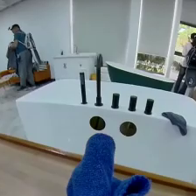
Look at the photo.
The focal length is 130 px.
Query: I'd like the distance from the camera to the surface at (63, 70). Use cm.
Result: 358.6 cm
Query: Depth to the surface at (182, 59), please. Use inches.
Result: 117.5 in
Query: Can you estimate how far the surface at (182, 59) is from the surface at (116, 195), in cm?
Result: 363.4 cm
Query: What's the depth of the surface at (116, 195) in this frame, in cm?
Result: 7.6 cm
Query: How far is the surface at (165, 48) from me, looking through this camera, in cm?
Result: 326.6 cm
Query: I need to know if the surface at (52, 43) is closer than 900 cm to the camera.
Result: yes
